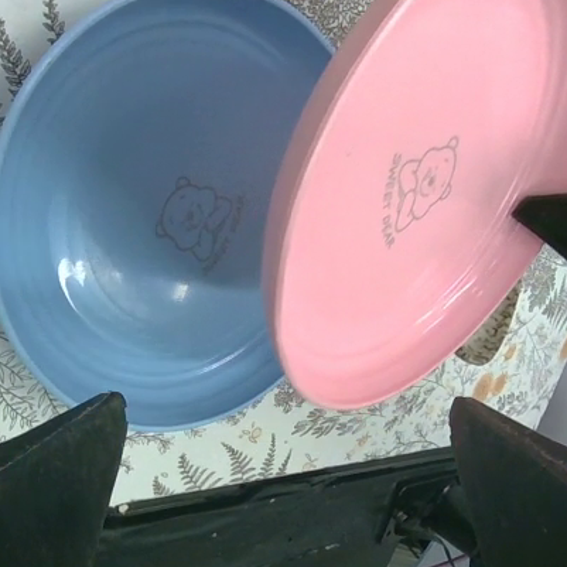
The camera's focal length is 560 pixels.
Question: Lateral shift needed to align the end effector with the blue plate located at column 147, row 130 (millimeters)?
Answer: left: 61

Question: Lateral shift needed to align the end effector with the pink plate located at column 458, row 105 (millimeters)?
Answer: right: 65

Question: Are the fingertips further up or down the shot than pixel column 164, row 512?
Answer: up

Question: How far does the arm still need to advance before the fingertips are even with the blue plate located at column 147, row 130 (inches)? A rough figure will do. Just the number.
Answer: 5

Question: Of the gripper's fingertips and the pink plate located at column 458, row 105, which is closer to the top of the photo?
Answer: the pink plate located at column 458, row 105

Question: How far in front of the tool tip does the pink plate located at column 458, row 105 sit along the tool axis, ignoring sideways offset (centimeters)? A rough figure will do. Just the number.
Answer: 12

